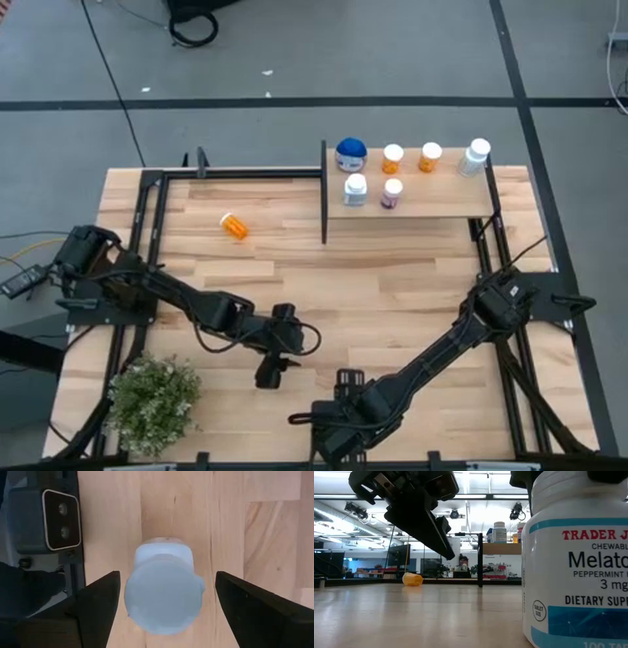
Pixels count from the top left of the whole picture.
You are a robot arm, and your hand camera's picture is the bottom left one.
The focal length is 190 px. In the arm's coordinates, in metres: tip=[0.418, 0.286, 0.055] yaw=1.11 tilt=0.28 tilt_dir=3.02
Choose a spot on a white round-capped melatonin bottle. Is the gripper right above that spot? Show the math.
White round-capped melatonin bottle: pixel (163, 592)
Where the gripper would land: (170, 577)
Error right in the image ≈ -0.004 m
Error up in the image ≈ -0.002 m
Image right, in the arm's axes = (cos(yaw), sin(yaw)) = (cos(1.11), sin(1.11)) = (0.445, 0.896)
Image up, in the arm's axes = (-sin(yaw), cos(yaw)) = (-0.896, 0.445)
Move = error right × image right + error up × image up = -0.004 × (0.445, 0.896) + (-0.002) × (-0.896, 0.445) = (0.000, -0.004) m
New position = tip + move = (0.418, 0.286) + (0.000, -0.004) = (0.418, 0.282) m
Length of the move = √(0.000² + (-0.004)²) = 0.004 m
Lined up (within 0.02 m)? 0.004 < 0.02, so yes
